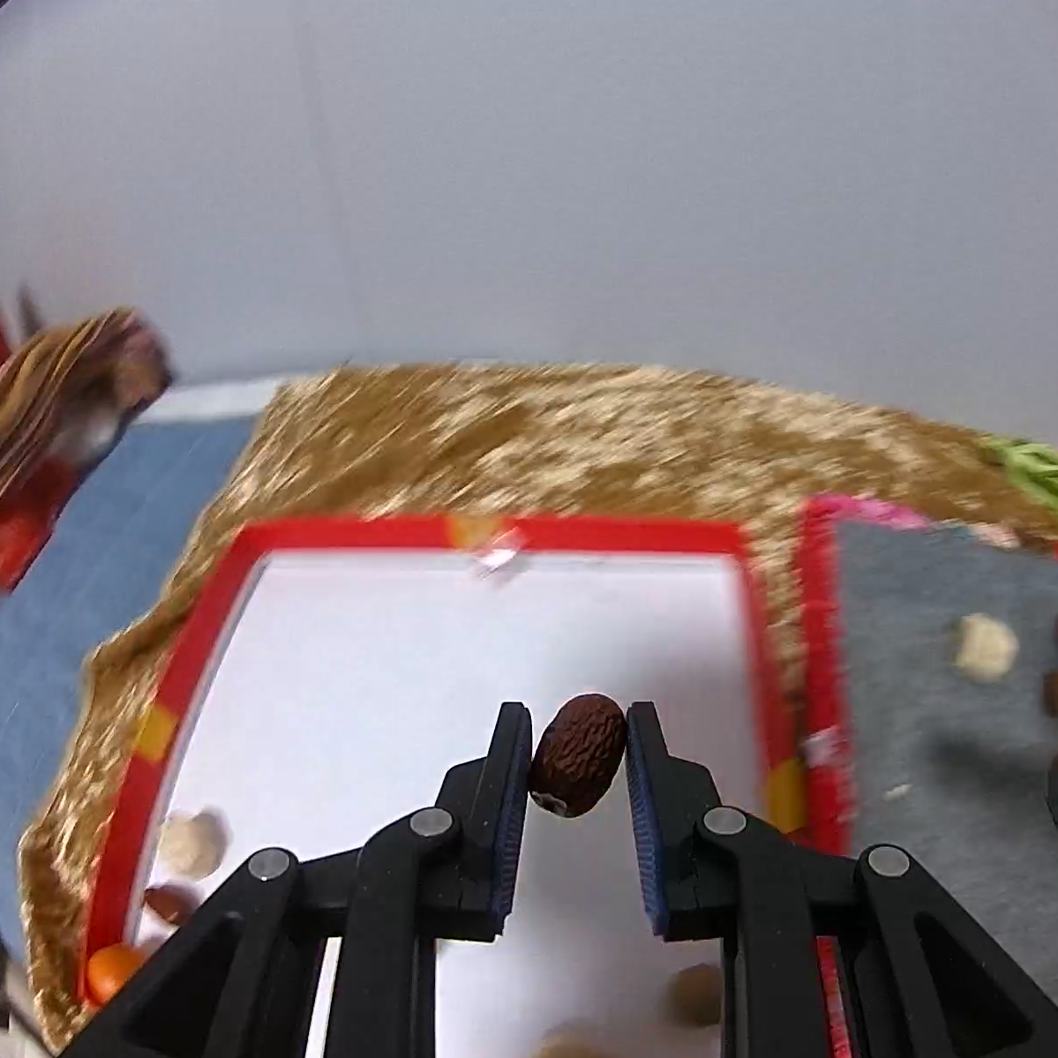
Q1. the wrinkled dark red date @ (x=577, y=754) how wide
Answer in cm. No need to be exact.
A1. Approx. 2 cm

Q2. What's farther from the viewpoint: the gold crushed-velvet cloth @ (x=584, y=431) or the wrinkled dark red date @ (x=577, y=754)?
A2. The gold crushed-velvet cloth

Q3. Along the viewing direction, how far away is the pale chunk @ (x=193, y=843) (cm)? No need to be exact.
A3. Approx. 17 cm

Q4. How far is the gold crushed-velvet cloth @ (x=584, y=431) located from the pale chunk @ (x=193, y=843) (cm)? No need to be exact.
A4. Approx. 31 cm

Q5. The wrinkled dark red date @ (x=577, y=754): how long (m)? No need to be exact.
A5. Approx. 0.03 m

